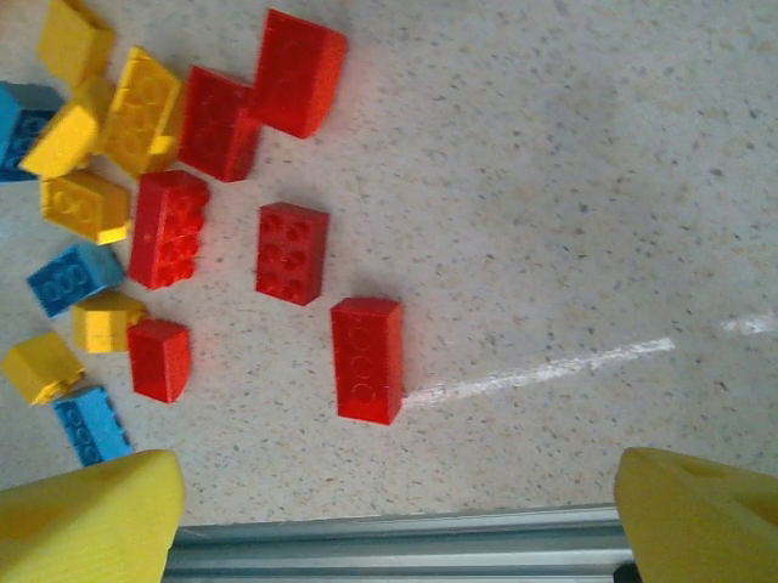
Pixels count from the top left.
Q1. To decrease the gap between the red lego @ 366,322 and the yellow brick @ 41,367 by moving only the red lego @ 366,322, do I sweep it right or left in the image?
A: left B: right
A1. A

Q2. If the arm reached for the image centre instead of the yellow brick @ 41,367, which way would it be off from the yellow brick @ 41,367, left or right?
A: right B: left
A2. A

